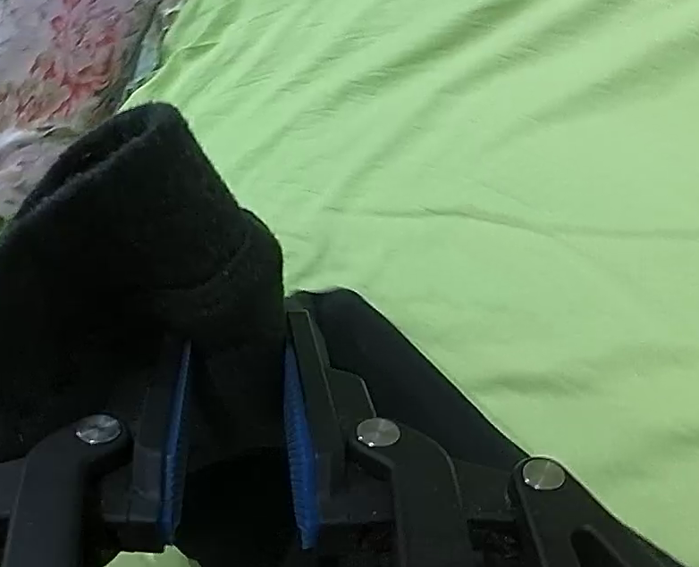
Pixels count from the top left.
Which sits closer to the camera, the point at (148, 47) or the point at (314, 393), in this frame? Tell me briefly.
the point at (314, 393)
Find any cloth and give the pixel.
(132, 293)
